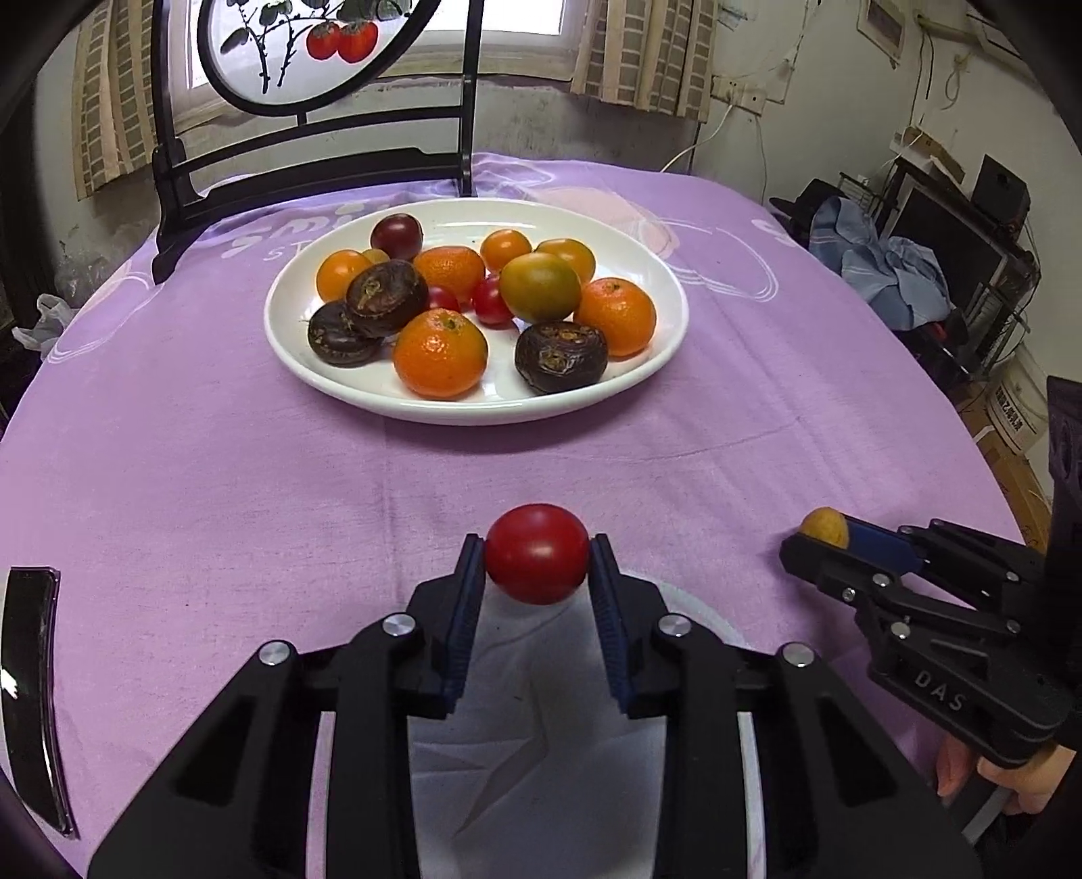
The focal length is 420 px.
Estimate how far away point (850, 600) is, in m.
0.11
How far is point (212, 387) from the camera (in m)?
0.19
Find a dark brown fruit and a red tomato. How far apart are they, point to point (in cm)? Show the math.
Dark brown fruit: at (558, 355), depth ≈ 18.3 cm
Red tomato: at (535, 548), depth ≈ 11.0 cm
Difference in the image plane ≈ 6.9 cm
Depth difference = 18.3 − 11.0 = 7.3 cm
Distance = √(difference in the image plane² + depth difference²) = √(6.9² + 7.3²) = 10.0 cm
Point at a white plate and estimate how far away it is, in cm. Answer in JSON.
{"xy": [445, 221], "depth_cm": 30.2}
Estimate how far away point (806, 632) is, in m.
0.14
